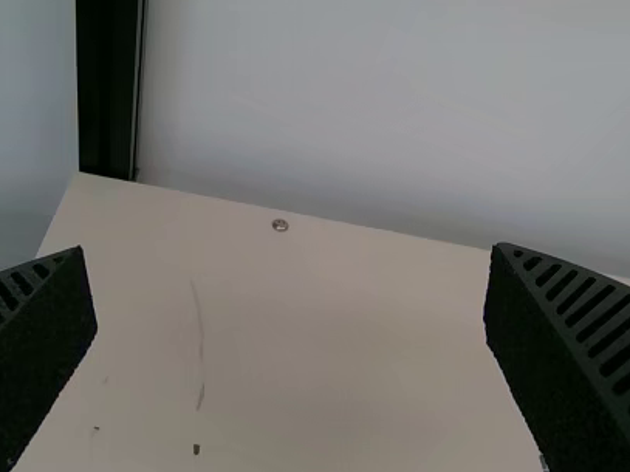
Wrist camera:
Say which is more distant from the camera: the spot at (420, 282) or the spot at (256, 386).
The spot at (420, 282)
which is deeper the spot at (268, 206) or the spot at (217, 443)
The spot at (268, 206)
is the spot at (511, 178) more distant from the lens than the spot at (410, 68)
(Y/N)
Y
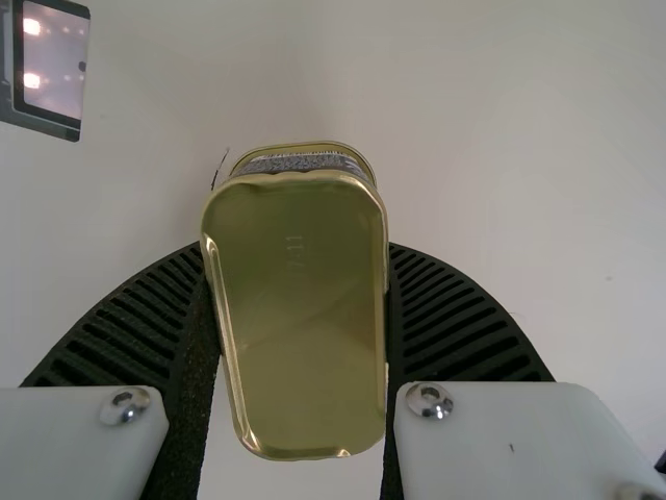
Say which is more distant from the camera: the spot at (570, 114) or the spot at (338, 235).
The spot at (570, 114)
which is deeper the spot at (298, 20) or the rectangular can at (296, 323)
The spot at (298, 20)
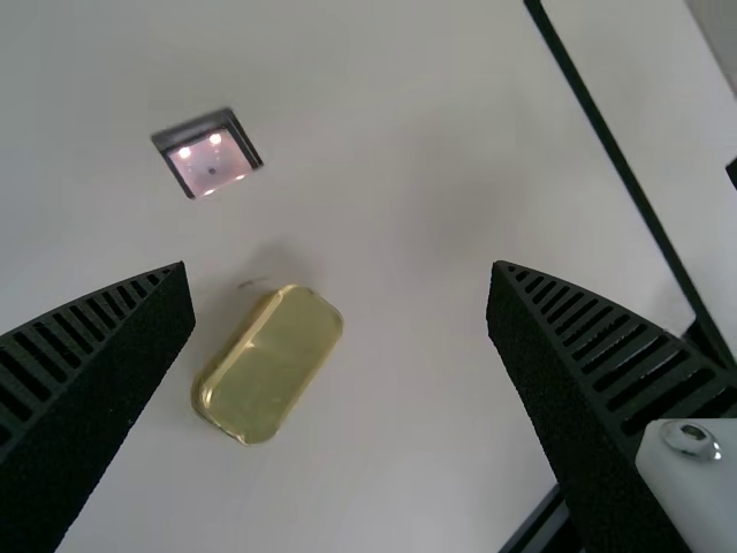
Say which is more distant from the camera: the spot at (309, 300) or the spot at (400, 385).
The spot at (400, 385)
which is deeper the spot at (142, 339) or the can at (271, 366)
The can at (271, 366)
